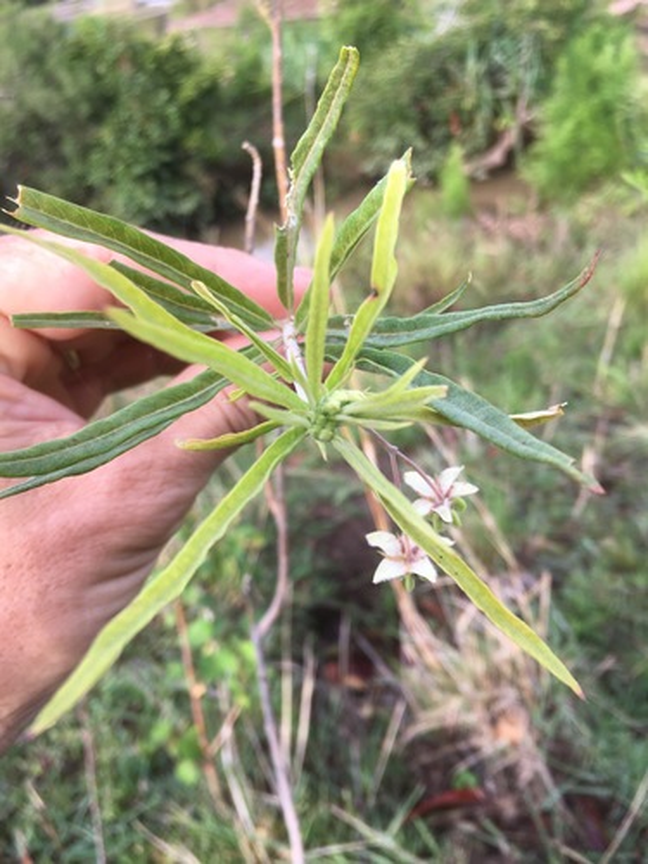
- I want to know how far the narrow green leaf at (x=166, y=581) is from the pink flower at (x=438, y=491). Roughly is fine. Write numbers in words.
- seven centimetres
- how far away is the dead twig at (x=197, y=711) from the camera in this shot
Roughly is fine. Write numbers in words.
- fifty-three centimetres
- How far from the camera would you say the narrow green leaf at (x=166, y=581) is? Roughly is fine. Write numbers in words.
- twenty-six centimetres
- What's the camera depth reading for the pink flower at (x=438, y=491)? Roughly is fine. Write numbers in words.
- thirty centimetres
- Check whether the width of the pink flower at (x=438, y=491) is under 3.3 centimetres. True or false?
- true
